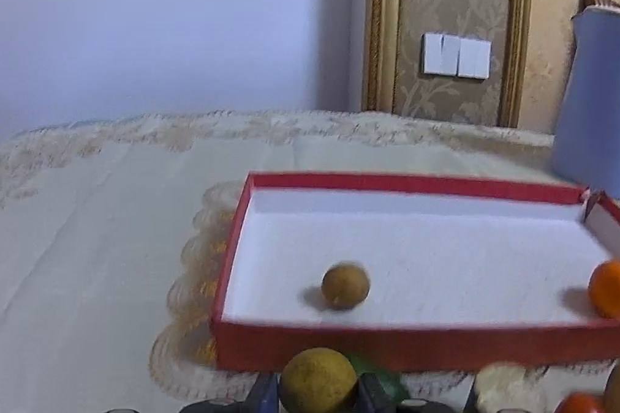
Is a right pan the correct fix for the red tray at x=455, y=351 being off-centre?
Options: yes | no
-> yes
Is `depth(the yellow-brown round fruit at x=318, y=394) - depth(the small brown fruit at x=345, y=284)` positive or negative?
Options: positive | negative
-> negative
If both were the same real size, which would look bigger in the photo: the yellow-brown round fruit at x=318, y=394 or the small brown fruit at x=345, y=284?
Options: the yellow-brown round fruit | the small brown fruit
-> the yellow-brown round fruit
